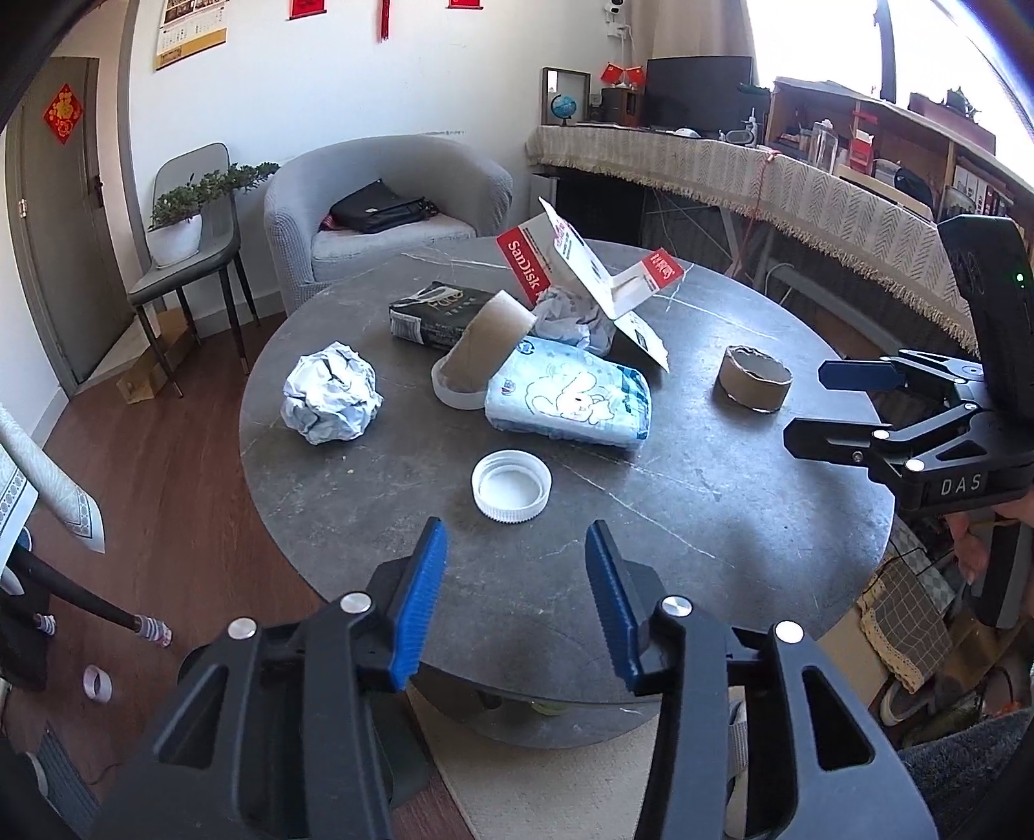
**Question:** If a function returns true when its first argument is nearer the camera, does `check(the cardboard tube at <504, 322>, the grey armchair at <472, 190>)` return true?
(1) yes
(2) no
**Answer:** 1

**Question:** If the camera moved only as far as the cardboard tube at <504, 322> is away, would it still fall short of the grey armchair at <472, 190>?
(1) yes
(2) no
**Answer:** 1

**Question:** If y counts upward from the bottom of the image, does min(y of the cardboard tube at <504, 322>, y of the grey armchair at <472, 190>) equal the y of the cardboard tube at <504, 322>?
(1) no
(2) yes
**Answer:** 2

